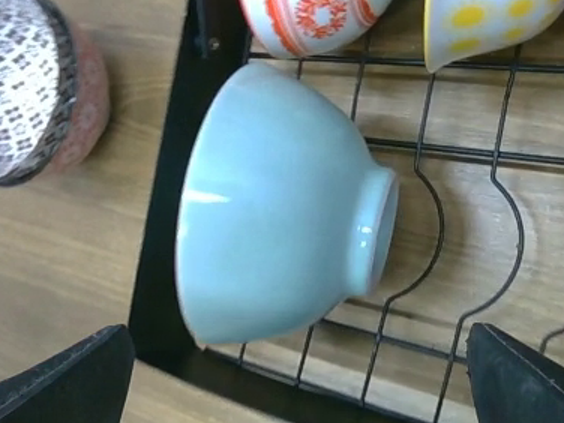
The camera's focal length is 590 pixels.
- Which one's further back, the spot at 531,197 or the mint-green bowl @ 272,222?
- The spot at 531,197.
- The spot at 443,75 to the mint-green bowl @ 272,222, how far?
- 136 mm.
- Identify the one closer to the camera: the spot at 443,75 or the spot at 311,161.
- The spot at 311,161.
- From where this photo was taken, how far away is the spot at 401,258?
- 289 mm.
